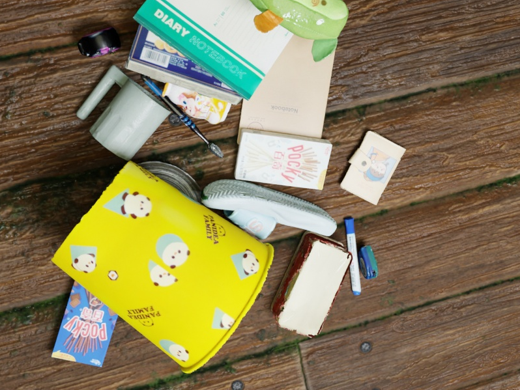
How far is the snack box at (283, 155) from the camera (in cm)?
102.2
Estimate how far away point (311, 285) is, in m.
1.010
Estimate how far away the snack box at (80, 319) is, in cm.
100.4
